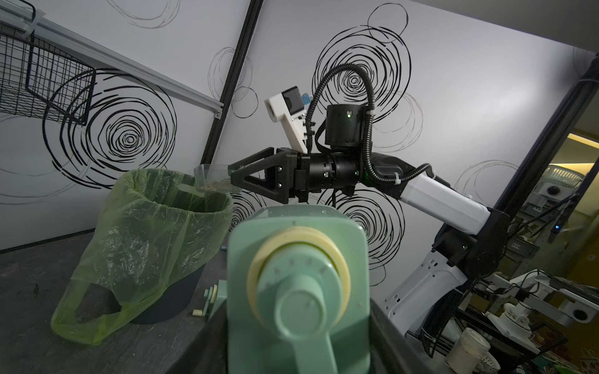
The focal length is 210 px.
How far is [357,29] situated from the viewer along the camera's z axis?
70.8cm

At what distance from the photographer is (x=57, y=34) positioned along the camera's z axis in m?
0.374

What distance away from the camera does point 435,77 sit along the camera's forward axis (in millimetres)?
658

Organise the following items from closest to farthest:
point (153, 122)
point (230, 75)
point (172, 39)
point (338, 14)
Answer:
point (172, 39) → point (153, 122) → point (338, 14) → point (230, 75)

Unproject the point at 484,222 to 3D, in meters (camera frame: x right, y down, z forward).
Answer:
(0.337, 0.055, 0.377)

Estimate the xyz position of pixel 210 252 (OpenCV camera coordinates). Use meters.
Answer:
(-0.169, 0.115, 0.405)

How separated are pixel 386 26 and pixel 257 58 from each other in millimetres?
464

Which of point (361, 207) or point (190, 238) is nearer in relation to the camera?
point (190, 238)

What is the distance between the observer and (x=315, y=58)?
752 mm

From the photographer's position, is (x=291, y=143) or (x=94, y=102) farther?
(x=94, y=102)

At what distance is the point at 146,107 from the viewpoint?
597 mm

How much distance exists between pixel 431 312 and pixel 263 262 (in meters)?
0.876

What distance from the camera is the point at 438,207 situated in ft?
1.209

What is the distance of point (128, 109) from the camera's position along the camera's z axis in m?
0.555

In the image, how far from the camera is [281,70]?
2.589ft

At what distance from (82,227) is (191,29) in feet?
1.982

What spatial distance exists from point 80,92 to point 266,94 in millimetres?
524
